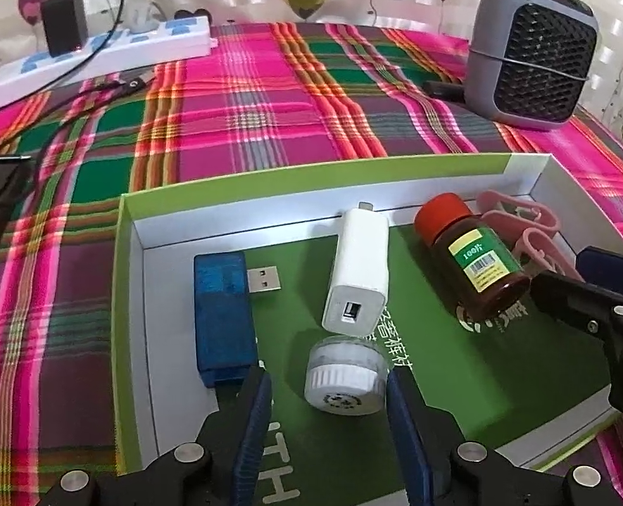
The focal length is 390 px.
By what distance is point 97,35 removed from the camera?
369mm

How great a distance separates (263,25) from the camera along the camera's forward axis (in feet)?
1.37

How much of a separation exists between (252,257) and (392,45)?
35.3 cm

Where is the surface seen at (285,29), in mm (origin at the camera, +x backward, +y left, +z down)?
(-408, 33, -265)

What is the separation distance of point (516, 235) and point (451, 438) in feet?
0.46

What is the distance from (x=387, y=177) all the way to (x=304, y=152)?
0.07 meters

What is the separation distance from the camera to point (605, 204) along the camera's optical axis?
238mm

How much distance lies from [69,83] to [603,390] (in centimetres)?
47.2

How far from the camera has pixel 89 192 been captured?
0.20 m

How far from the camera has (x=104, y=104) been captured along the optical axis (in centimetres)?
27.0

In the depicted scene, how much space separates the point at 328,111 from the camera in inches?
10.53

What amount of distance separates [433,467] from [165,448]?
92mm

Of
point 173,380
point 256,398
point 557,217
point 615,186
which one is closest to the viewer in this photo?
point 256,398

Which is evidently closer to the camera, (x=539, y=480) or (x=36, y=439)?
(x=539, y=480)

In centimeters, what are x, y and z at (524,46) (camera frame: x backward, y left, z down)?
(-23.3, -15.8, -15.9)

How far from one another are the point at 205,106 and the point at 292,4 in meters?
0.25

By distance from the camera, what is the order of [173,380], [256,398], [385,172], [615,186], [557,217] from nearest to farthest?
[256,398]
[173,380]
[385,172]
[557,217]
[615,186]

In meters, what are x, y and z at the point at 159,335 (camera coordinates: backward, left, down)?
(-0.146, 0.061, 0.032)

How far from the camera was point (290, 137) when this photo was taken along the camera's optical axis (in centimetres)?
24.4

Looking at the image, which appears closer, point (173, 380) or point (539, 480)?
point (539, 480)

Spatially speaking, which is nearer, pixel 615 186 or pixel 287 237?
pixel 287 237

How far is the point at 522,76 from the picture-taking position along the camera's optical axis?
0.25 meters

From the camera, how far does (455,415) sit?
0.13 meters
